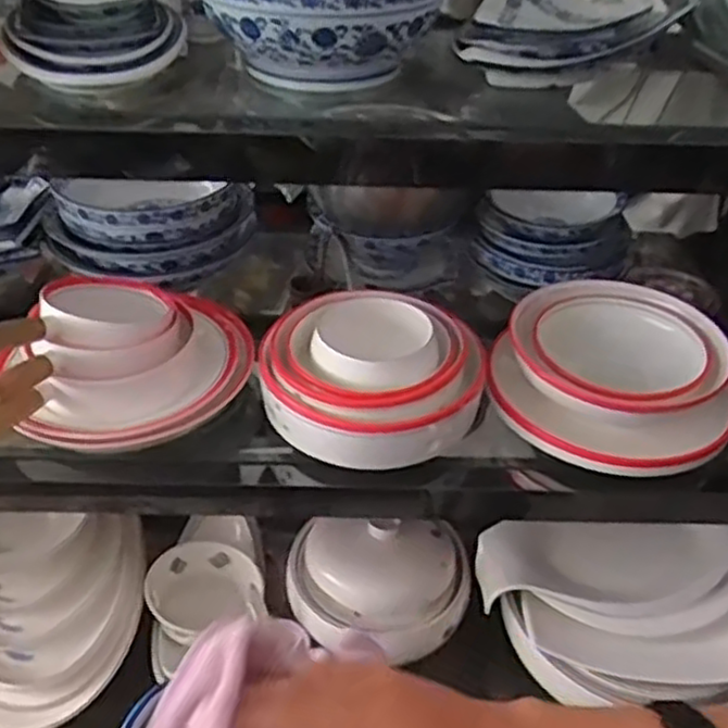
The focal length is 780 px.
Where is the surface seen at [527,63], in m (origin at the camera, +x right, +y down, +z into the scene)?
(0.161, -0.296, 0.758)

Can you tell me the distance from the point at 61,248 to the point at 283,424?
478mm

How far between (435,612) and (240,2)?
2.456 feet

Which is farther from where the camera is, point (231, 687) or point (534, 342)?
point (534, 342)

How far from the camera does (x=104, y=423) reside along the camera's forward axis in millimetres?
874

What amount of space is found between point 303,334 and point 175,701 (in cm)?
55.5

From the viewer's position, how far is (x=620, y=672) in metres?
0.905

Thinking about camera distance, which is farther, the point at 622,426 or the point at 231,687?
the point at 622,426

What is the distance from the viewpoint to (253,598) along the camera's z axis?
1029 mm

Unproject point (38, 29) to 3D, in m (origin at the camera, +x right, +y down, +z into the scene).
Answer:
(-0.348, -0.358, 0.829)

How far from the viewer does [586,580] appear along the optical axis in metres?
0.991

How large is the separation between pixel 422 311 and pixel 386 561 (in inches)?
13.36

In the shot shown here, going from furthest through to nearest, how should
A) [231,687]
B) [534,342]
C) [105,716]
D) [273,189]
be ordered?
[273,189] > [105,716] > [534,342] > [231,687]

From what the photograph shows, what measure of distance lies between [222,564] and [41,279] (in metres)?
0.483

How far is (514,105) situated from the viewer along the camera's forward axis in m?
0.830

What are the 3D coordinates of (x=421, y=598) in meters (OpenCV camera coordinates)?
(0.074, 0.303, 1.016)

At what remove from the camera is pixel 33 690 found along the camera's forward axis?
0.961 meters

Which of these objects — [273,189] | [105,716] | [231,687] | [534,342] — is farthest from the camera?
[273,189]

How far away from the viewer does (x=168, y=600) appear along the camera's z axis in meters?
1.120

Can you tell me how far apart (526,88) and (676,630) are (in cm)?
64.2

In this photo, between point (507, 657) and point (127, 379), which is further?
point (507, 657)

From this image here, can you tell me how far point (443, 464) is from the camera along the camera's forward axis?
0.872 meters

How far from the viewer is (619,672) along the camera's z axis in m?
0.905
